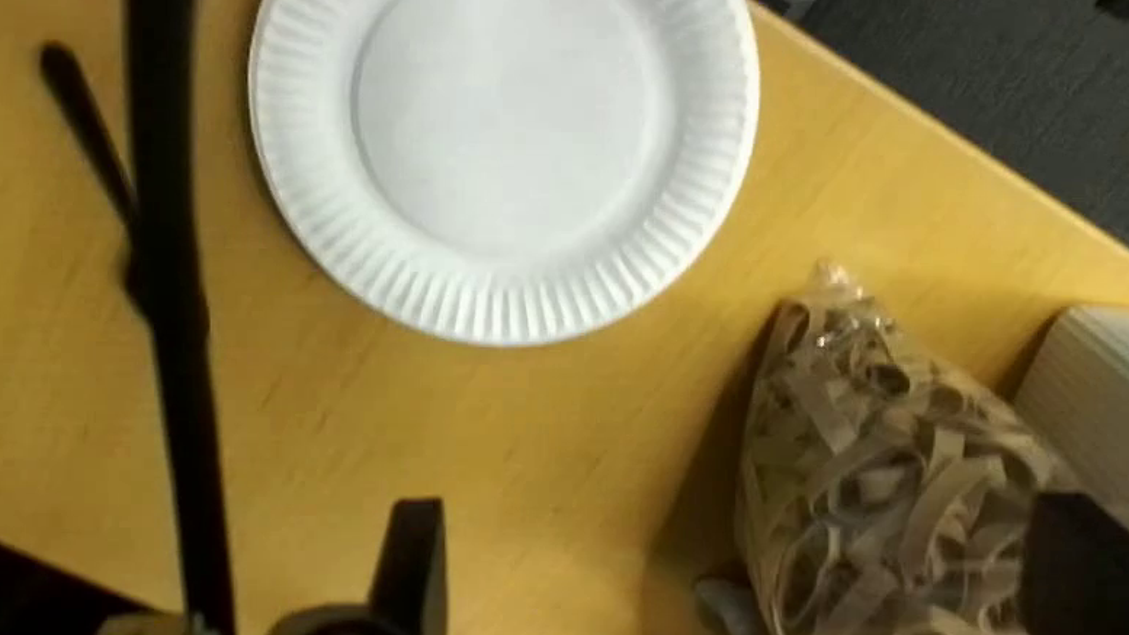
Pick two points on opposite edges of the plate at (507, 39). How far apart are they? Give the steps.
True size ~ 23.4 cm
Opposite edges: (252, 122), (756, 122)
Apparent size = 756 - 252 = 504 px
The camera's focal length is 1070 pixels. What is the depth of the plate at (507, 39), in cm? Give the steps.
Depth = focal length * true size / apparent size = 1070 * 23.4 / 504 = 49.7 cm
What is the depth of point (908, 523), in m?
0.438
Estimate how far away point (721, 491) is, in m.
0.602
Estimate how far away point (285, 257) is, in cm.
53.4
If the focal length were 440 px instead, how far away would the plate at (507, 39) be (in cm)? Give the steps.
Depth = focal length * true size / apparent size = 440 * 23.4 / 504 = 20.4 cm
